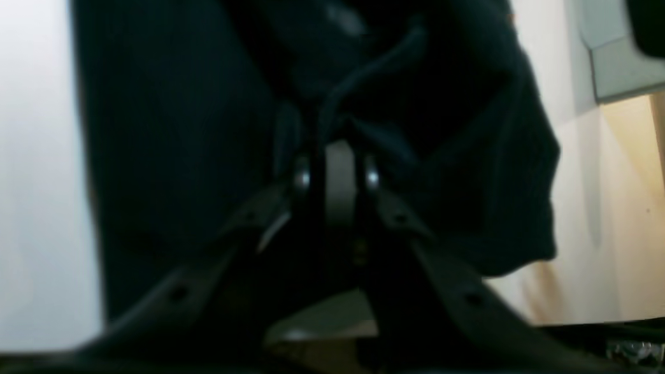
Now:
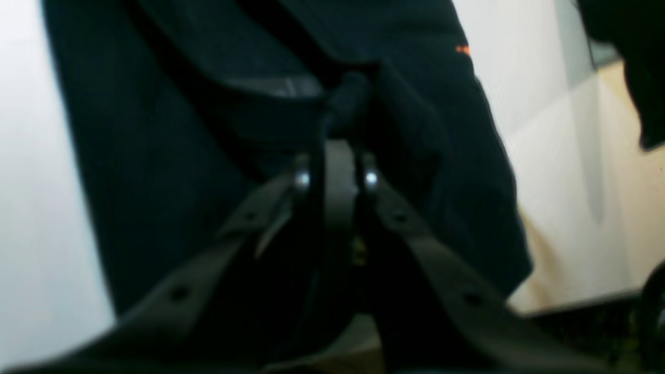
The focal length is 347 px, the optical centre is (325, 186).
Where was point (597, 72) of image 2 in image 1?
[599, 106]
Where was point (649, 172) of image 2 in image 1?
[637, 211]
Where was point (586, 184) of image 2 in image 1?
[585, 208]
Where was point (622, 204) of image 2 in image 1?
[614, 235]
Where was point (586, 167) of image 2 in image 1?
[586, 192]
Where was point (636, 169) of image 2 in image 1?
[628, 204]
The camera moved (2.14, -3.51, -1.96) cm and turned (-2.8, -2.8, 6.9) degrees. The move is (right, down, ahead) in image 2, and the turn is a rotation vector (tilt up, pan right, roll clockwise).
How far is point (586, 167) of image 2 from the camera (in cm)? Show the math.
Match in image 1: (586, 192)
Lens distortion: small
Corrected for the turn = (586, 192) rotated by (2.8, 2.8, -6.9) degrees = (612, 141)
Parallax in x = 612 - 586 = 26 px
Pixels from centre = 612 - 325 = 287 px
Depth = (focal length · move right - pixels from centre · move ahead) / parallax = (347 · 2.14 - 287 · (-1.96)) / 26 = (742.58 - (-562.52)) / 26 = 1305.1 / 26 = 50.2 cm
